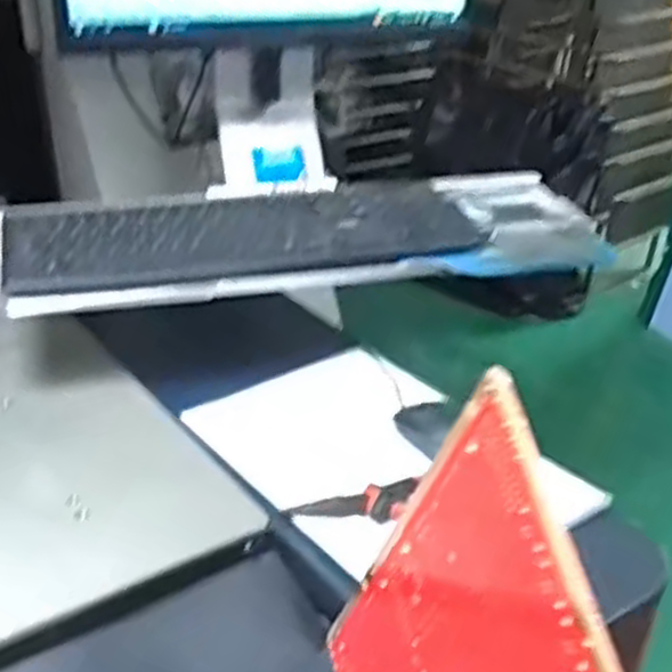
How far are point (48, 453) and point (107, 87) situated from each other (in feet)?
1.813

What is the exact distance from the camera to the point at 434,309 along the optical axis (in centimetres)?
256.0

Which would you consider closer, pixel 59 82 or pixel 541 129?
pixel 59 82

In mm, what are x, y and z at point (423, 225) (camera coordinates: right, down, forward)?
(87, -110, 888)

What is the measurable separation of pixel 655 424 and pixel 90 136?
6.526 ft

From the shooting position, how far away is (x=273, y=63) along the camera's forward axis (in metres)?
0.956

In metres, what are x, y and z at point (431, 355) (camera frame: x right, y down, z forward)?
(0.281, 0.060, 2.619)

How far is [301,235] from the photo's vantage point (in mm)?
840

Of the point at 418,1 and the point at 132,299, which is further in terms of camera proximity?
the point at 418,1

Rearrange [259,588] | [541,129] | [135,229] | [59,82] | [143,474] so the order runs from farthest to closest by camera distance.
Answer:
1. [541,129]
2. [59,82]
3. [135,229]
4. [143,474]
5. [259,588]

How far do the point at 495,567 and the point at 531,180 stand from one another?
82.9 cm

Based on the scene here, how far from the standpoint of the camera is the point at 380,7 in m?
0.940

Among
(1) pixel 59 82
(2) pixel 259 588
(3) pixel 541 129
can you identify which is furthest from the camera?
(3) pixel 541 129

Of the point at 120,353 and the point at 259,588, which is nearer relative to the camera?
the point at 259,588

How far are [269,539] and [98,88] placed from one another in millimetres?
681

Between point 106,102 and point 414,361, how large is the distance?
5.440ft

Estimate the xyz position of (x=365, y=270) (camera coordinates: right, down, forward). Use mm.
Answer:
(27, -60, 827)

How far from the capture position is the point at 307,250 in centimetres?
82.4

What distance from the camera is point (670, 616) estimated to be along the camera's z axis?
186.3 cm

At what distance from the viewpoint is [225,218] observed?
33.82 inches

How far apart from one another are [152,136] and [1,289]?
0.449 metres

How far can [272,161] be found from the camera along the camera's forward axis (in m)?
0.966

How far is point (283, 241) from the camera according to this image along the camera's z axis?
2.726 ft
